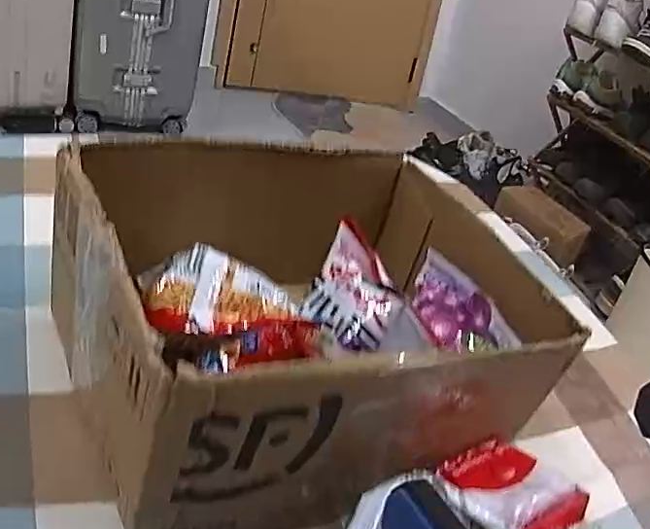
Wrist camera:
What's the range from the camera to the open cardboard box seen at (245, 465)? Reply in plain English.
Approximately 0.23 metres.
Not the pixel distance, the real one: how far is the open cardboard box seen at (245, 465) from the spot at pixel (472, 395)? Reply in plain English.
Straight line: 0.12 metres.
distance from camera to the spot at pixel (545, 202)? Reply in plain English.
It's 2.01 metres away.
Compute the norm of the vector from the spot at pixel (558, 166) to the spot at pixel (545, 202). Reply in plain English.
Looks like 0.25 metres.
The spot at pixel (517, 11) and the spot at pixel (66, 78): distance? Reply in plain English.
2.04 metres
